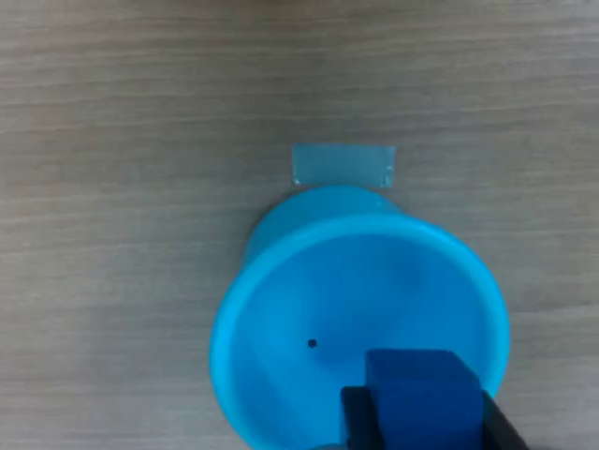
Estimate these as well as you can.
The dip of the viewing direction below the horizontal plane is 71 deg.
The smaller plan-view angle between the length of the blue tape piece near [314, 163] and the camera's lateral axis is 3 deg.
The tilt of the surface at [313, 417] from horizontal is 81 deg.
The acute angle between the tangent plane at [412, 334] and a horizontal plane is 82 deg.
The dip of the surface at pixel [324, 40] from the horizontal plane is 0 deg.
